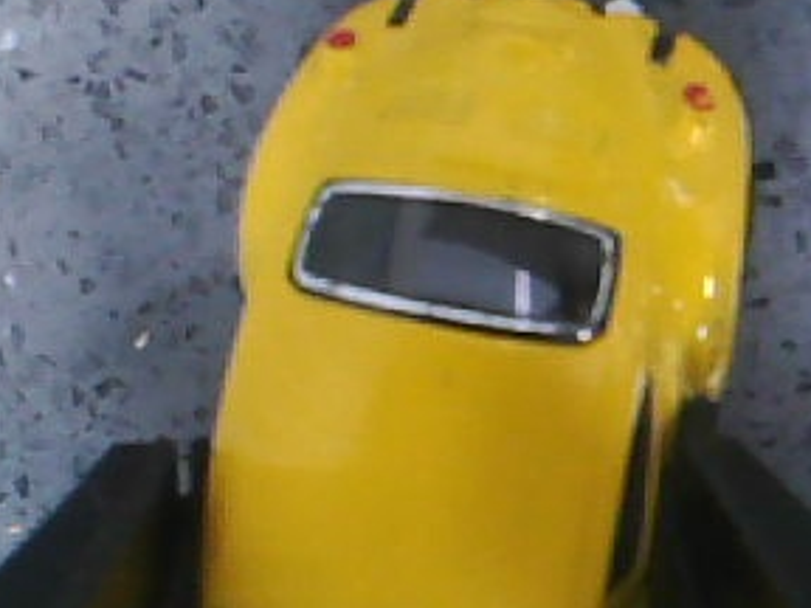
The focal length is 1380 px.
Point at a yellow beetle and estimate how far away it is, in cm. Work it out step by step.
Position in the image: (494, 212)
Edges: (215, 449), (651, 505)
Size in pixels = √((651 − 215)² + (505 − 449)²) = 440 px
Physical size ≈ 3.6 cm
Distance = focal length × physical size / size in pixels = 1380 × 3.6 / 440 = 11.3 cm
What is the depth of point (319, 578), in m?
0.108
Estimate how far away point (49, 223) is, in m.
0.161
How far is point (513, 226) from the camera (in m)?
0.110
